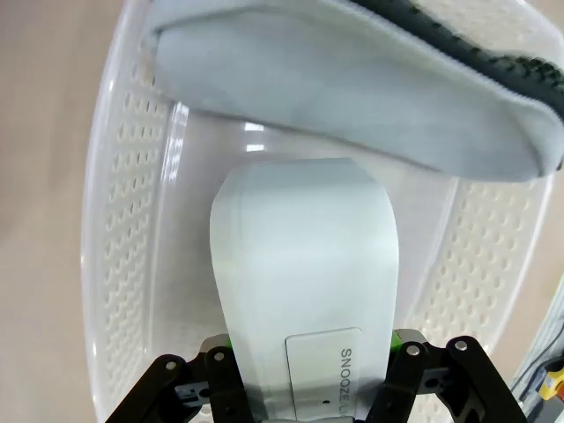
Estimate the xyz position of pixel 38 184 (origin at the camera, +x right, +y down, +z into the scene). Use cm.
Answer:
(-16.1, -2.1, 16.7)

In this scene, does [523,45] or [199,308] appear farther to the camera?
[199,308]

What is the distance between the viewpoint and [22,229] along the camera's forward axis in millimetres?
170

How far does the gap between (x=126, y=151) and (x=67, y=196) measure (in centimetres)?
8.3

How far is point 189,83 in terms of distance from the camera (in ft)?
0.419

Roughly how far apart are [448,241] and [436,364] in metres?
0.134

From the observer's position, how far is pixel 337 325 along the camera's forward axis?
81 millimetres

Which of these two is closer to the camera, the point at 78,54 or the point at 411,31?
the point at 411,31

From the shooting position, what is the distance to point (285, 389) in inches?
3.52

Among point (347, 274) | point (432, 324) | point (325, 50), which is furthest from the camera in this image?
point (432, 324)

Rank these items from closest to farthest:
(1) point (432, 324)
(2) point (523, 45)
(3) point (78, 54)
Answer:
(2) point (523, 45) → (3) point (78, 54) → (1) point (432, 324)

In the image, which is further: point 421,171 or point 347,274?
point 421,171

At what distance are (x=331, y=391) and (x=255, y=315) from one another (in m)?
0.041

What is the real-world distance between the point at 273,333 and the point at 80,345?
0.659ft

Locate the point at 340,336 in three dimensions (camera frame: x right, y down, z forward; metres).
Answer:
(0.016, 0.033, 0.083)

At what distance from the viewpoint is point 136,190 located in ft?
0.492

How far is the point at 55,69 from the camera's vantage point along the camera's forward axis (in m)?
0.152

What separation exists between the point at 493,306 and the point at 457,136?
0.336 feet

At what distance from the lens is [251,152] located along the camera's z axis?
18.4cm

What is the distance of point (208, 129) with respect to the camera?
17.8 cm

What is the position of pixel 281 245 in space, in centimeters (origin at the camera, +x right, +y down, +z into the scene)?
(0.0, 0.7, 7.4)

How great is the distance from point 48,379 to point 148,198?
7.87 inches

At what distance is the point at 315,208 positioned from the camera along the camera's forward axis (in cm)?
7.8
